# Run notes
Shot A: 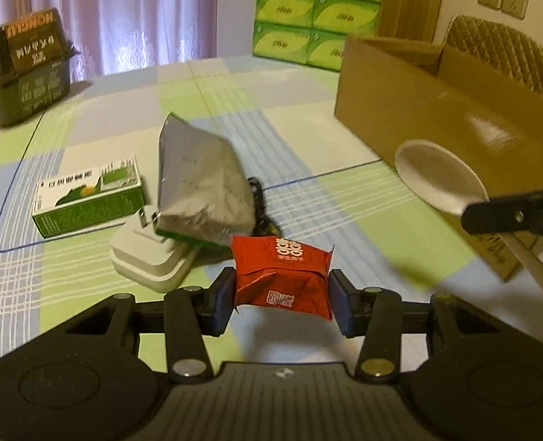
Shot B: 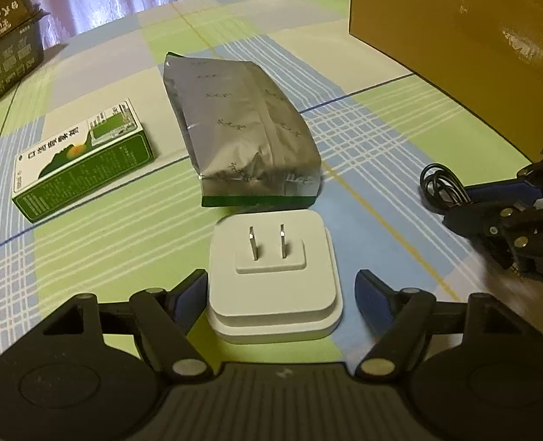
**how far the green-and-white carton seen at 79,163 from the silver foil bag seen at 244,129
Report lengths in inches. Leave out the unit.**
4.7

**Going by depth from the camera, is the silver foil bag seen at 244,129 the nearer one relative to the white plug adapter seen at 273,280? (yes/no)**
No

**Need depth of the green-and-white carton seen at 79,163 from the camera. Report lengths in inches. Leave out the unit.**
7.6

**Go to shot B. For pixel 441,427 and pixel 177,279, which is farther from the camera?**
pixel 177,279

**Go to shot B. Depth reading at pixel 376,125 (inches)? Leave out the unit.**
9.7

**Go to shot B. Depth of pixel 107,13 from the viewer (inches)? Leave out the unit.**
40.5

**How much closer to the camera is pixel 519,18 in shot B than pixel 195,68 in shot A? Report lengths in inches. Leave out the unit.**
17.0

